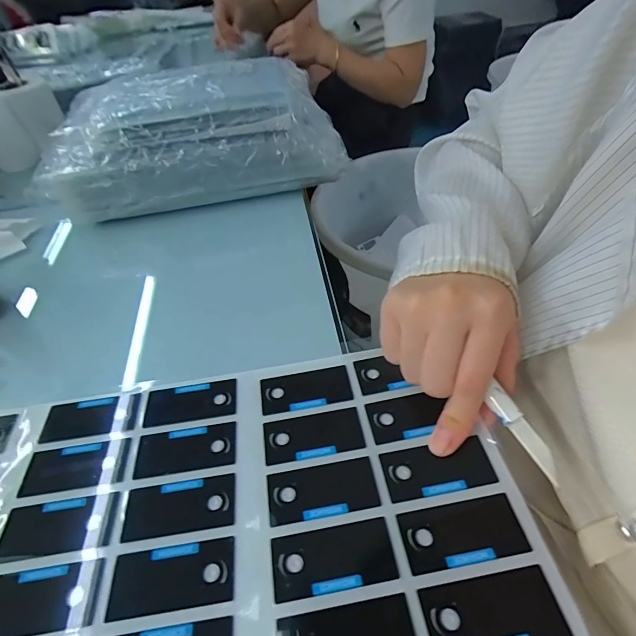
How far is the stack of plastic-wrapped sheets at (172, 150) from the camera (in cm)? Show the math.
Opposite edges: (33, 179), (336, 130)
Actual size: about 35.6 cm
Size in pixels = sqrt((336 - 33)^2 + (179 - 130)^2) = 307 px
Focal length: about 390 px
Distance = focal length * actual size / size in pixels = 390 * 35.6 / 307 = 45.2 cm
